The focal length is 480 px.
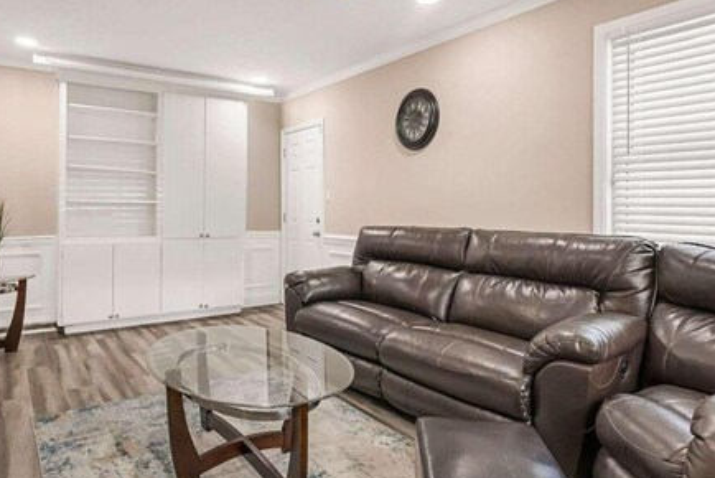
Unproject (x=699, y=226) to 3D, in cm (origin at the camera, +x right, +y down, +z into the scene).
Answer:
(178, -8, 266)

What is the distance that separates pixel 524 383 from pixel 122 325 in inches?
154

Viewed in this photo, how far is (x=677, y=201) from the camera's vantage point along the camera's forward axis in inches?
107

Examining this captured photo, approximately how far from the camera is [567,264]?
2.84 metres

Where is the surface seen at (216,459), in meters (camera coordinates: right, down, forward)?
(-0.63, 0.96, 2.14)

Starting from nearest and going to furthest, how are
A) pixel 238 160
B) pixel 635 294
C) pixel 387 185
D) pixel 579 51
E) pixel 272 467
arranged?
1. pixel 272 467
2. pixel 635 294
3. pixel 579 51
4. pixel 387 185
5. pixel 238 160

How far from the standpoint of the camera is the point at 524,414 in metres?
2.22

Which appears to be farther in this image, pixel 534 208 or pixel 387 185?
pixel 387 185

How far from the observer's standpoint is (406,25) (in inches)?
145

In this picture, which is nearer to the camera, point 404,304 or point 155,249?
point 404,304

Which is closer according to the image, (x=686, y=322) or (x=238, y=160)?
(x=686, y=322)

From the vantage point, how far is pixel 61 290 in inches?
170

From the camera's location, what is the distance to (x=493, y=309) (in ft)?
9.96

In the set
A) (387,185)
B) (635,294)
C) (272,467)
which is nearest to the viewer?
(272,467)

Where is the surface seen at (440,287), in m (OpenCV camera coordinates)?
(0.56, 0.32, 3.39)

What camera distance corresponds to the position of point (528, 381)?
2233 mm

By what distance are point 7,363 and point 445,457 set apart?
352 centimetres

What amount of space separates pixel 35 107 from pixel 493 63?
4.26m

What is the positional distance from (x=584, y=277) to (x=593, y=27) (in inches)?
59.3

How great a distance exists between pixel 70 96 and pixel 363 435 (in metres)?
4.14

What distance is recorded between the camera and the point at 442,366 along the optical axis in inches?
99.2

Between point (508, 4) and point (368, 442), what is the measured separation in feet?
9.64

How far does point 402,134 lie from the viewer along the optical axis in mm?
4225
